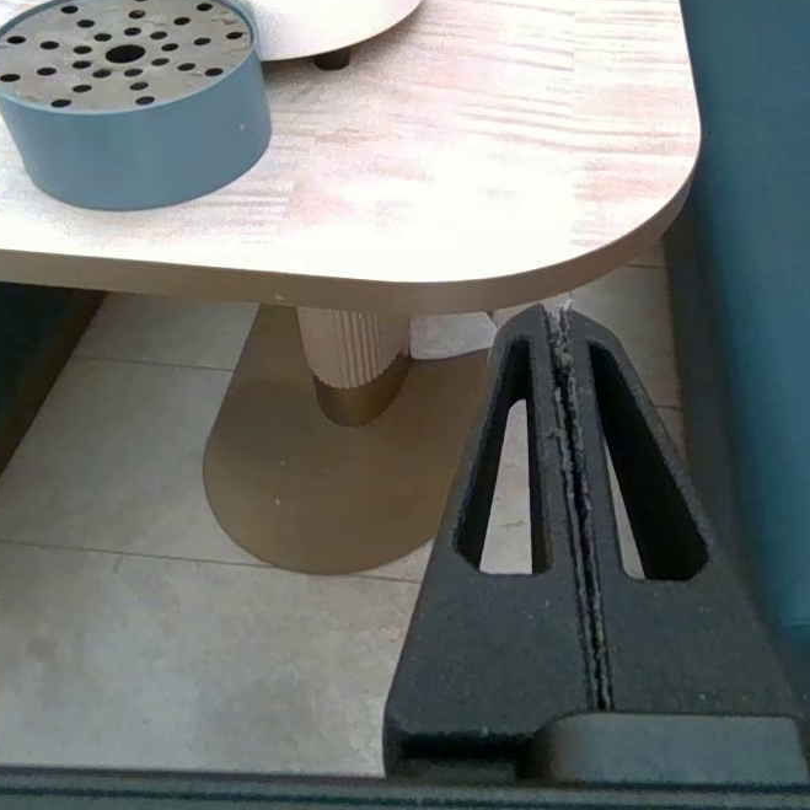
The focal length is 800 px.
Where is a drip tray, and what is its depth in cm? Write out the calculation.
Location: (127, 90)
Edge pixels: (4, 119), (261, 75)
Span in the image = √((261 - 4)² + (119 - 75)²) = 261 px
True span ≈ 11.2 cm
Distance from the camera = focal length · true span / span in the image = 800 · 11.2 / 261 = 34.3 cm
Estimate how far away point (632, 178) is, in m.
0.39
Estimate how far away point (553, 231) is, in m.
0.36
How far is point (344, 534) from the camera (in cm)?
107.6
